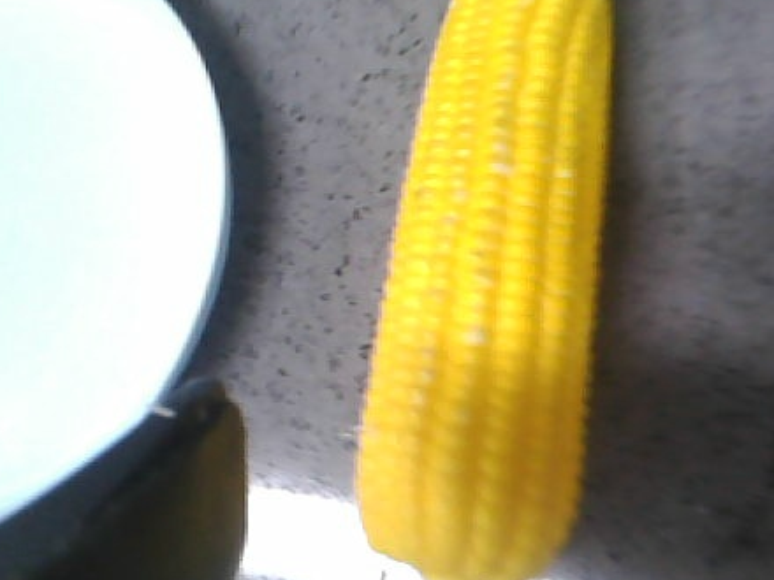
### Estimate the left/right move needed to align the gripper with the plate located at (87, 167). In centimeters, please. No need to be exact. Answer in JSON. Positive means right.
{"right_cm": -13}

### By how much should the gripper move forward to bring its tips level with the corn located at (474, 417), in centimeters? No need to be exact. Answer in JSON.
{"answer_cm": 5}

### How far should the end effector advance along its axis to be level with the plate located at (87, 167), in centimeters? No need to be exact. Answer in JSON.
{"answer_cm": 15}

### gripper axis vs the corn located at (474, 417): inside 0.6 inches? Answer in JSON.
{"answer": false}

